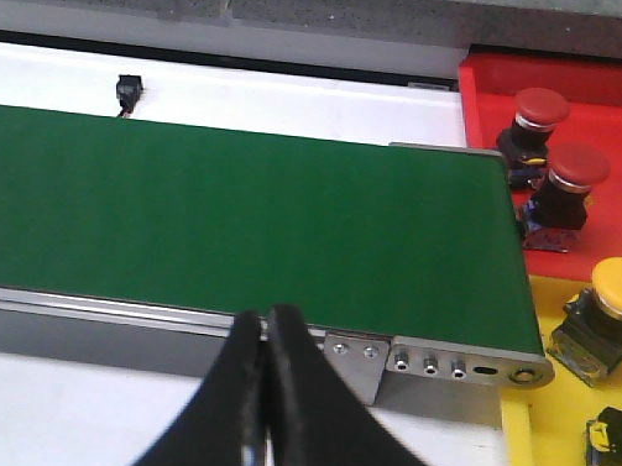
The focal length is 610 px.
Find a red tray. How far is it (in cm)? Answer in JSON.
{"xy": [615, 99], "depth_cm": 54.6}
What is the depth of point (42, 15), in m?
0.593
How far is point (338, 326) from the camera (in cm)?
31.3
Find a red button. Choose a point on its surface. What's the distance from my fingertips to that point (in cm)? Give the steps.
Where the fingertips would meet: pixel (276, 358), depth: about 11.7 cm
Red button: pixel (541, 105), depth: about 43.2 cm
Forward = object depth - fingertip depth = 43.2 - 11.7 = 31.5 cm
Right of the fingertips: about 19.4 cm
Down from the fingertips: about -9.2 cm
Total distance = sqrt(forward^2 + right^2 + down^2) = sqrt(31.5^2 + 19.4^2 + (-9.2)^2) = 38.1 cm
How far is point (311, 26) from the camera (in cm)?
54.2
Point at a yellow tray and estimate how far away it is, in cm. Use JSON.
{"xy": [545, 418], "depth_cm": 35.1}
